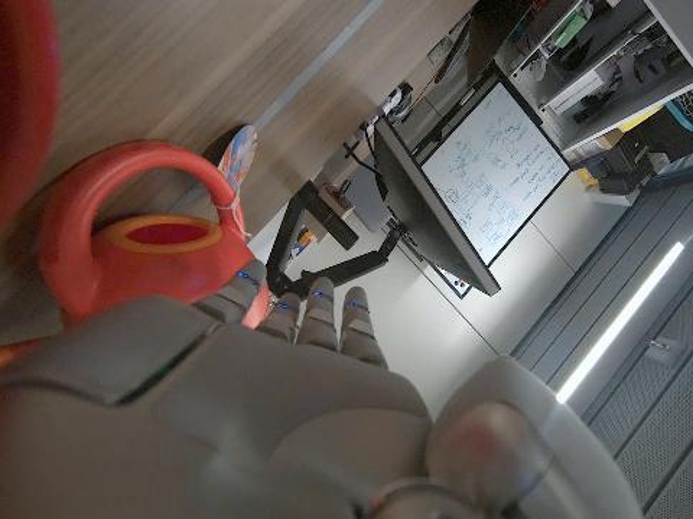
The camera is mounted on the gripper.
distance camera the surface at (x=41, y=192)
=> 0.18 metres
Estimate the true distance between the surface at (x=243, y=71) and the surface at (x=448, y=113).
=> 2.12 metres
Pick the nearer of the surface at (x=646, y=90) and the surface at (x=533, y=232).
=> The surface at (x=646, y=90)
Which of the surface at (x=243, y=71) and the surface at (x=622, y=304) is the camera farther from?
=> The surface at (x=622, y=304)
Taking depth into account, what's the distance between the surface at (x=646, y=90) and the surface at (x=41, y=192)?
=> 2.44 metres
